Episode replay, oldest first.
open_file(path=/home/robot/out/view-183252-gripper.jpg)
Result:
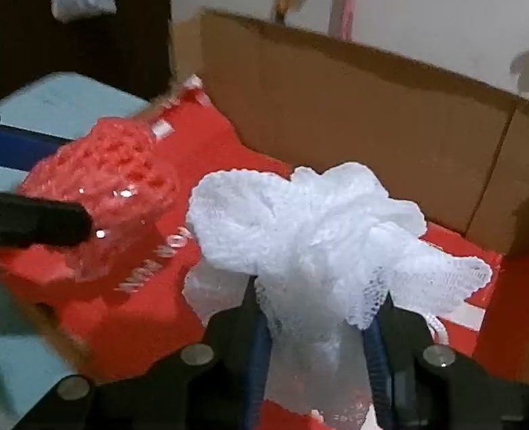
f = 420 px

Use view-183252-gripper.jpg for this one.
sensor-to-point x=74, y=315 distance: 11.0 inches
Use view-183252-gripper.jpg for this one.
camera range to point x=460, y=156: 11.2 inches
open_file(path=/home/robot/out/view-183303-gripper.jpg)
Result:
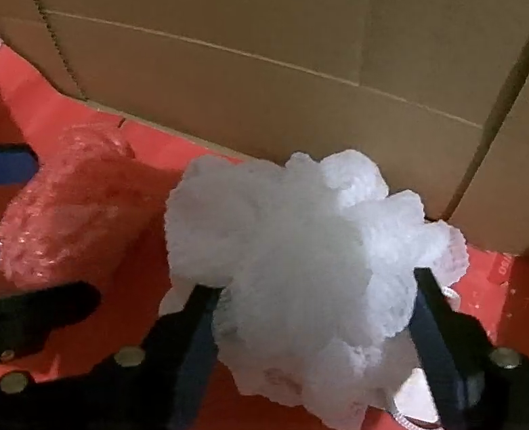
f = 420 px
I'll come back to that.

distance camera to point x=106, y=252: 5.9 inches
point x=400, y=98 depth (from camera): 4.8 inches
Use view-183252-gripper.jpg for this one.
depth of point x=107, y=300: 11.5 inches
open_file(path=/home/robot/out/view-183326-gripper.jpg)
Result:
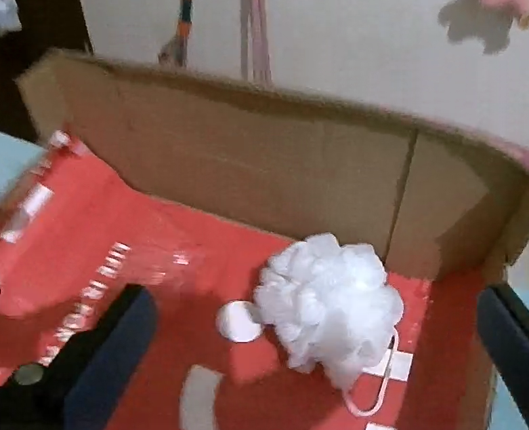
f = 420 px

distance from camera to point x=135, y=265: 12.7 inches
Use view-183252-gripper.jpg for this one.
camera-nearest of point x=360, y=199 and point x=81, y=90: point x=360, y=199
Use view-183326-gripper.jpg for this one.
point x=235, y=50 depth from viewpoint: 48.0 inches
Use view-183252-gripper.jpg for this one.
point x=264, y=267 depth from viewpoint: 4.3 inches
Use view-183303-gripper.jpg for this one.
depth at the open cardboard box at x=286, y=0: 4.3 inches
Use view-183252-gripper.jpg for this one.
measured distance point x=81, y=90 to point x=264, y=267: 20.8 inches
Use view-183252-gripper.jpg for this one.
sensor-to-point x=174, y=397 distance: 2.8 inches
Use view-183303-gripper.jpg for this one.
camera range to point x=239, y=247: 4.4 inches
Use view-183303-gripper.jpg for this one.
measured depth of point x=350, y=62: 4.7 inches
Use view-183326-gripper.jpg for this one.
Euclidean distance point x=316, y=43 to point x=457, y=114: 17.7 inches
